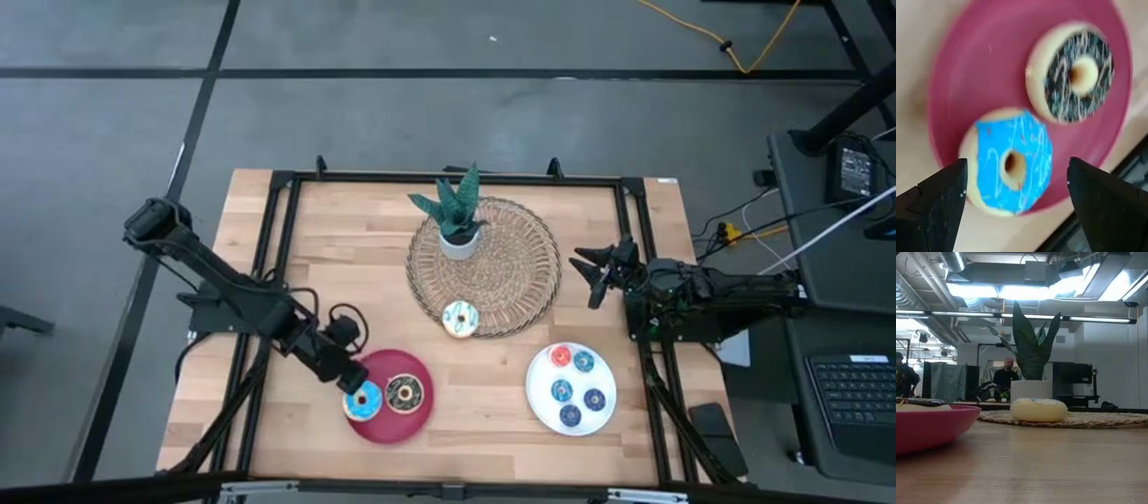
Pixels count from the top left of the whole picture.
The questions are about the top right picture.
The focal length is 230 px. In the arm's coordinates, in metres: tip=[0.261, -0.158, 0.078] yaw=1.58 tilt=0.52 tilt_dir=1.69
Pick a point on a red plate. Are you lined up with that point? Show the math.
Red plate: pixel (966, 83)
Where the gripper would land: (962, 135)
Offset right in the picture ≈ 0.013 m
Offset up in the picture ≈ 0.033 m
Picture right, in the arm's axes = (cos(yaw), sin(yaw)) = (cos(1.58), sin(1.58)) = (-0.009, 1.000)
Picture up, in the arm's axes = (-sin(yaw), cos(yaw)) = (-1.000, -0.009)
Move = offset right × picture right + offset up × picture up = 0.013 × (-0.009, 1.000) + 0.033 × (-1.000, -0.009) = (-0.033, 0.013) m
Target = tip + move = (0.261, -0.158) + (-0.033, 0.013) = (0.228, -0.145) m
Distance to move = √((-0.033)² + 0.013²) = 0.035 m
Lined up (within 0.02 m)? 0.035 ≥ 0.02, so no
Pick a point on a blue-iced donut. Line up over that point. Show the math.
Blue-iced donut: pixel (1006, 169)
Where the gripper would land: (962, 135)
Offset right in the picture ≈ 0.031 m
Offset up in the picture ≈ -0.029 m
Picture right, in the arm's axes = (cos(yaw), sin(yaw)) = (cos(1.58), sin(1.58)) = (-0.009, 1.000)
Picture up, in the arm's axes = (-sin(yaw), cos(yaw)) = (-1.000, -0.009)
Move = offset right × picture right + offset up × picture up = 0.031 × (-0.009, 1.000) + (-0.029) × (-1.000, -0.009) = (0.029, 0.031) m
Target = tip + move = (0.261, -0.158) + (0.029, 0.031) = (0.290, -0.127) m
Distance to move = √(0.029² + 0.031²) = 0.042 m
Already lined up (within 0.02 m)? 0.042 ≥ 0.02, so no
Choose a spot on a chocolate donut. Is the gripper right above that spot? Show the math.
Chocolate donut: pixel (1071, 72)
Where the gripper would land: (962, 135)
Offset right in the picture ≈ 0.091 m
Offset up in the picture ≈ 0.041 m
Picture right, in the arm's axes = (cos(yaw), sin(yaw)) = (cos(1.58), sin(1.58)) = (-0.009, 1.000)
Picture up, in the arm's axes = (-sin(yaw), cos(yaw)) = (-1.000, -0.009)
Move = offset right × picture right + offset up × picture up = 0.091 × (-0.009, 1.000) + 0.041 × (-1.000, -0.009) = (-0.042, 0.091) m
Target = tip + move = (0.261, -0.158) + (-0.042, 0.091) = (0.219, -0.067) m
Distance to move = √((-0.042)² + 0.091²) = 0.100 m
Lined up (within 0.02 m)? 0.100 ≥ 0.02, so no
